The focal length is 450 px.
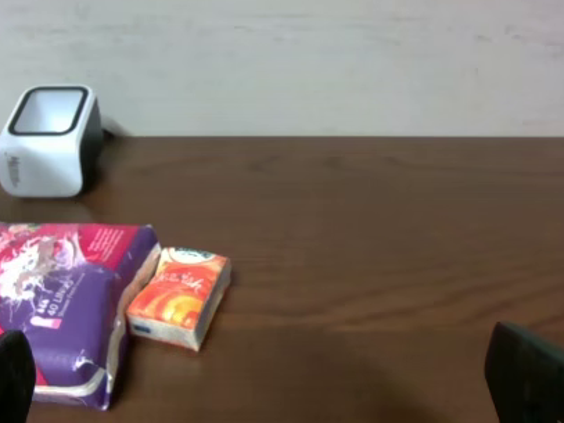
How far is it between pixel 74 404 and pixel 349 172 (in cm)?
36.4

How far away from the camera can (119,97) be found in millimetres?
561

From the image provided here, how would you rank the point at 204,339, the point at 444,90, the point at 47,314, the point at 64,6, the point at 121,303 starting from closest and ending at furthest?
the point at 47,314, the point at 121,303, the point at 204,339, the point at 64,6, the point at 444,90

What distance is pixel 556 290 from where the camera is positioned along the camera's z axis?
359 millimetres

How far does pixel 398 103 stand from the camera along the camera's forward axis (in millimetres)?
583

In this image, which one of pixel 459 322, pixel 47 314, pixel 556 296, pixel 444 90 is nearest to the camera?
pixel 47 314

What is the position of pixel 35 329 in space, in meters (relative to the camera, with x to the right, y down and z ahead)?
(-0.134, 0.064, 0.236)

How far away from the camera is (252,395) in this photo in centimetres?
26.9

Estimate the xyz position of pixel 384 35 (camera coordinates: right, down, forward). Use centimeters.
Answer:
(12.1, -20.9, 53.8)

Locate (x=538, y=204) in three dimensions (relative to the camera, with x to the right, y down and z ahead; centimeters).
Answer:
(25.7, -0.7, 46.8)

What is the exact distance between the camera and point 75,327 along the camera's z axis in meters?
0.241

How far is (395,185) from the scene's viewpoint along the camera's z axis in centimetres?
49.5

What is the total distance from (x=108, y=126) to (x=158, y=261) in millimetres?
328

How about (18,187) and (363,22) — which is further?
(363,22)

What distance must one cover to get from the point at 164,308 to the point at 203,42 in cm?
36.1

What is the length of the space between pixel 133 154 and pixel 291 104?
0.209 meters

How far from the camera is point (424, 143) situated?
59.0 cm

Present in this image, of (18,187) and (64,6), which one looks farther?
(64,6)

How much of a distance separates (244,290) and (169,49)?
1.101ft

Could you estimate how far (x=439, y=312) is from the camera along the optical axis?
33.4 centimetres

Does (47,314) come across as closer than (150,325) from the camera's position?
Yes

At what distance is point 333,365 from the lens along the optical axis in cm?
29.2

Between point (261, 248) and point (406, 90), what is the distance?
31.4 centimetres
